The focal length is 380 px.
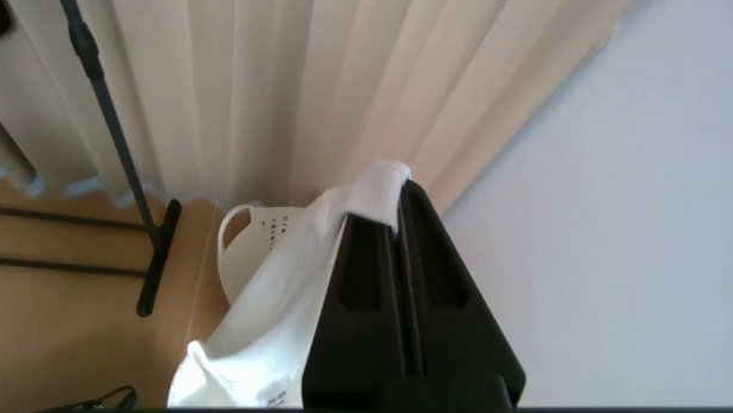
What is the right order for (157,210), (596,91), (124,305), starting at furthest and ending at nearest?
(157,210)
(124,305)
(596,91)

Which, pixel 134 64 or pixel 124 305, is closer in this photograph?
pixel 134 64

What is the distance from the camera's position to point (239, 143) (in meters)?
1.10

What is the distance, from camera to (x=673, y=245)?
2.105 feet

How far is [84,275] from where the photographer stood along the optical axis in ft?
3.76

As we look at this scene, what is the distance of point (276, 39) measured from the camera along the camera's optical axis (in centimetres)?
85.0

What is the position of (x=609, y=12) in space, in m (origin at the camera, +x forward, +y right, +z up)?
(0.773, 0.490, 0.391)

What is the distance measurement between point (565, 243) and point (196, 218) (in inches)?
45.54

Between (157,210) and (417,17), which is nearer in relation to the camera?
(417,17)

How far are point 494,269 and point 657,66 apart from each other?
614mm

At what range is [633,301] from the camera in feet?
2.27

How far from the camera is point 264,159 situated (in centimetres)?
121.0

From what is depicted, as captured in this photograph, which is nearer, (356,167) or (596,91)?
(596,91)

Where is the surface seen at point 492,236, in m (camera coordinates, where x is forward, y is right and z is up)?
(1.139, 0.371, -0.087)

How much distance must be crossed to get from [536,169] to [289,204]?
31.20 inches

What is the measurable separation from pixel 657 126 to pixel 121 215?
149.1cm

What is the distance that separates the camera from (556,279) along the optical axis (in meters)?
0.88

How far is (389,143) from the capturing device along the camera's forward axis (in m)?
1.13

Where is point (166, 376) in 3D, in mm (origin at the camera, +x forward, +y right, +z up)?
(1061, -564, -479)

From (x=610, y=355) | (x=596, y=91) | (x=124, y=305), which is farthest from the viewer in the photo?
(x=124, y=305)

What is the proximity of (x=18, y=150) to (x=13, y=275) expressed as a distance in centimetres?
36.4

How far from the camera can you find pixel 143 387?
1040 mm

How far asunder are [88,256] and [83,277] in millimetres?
70
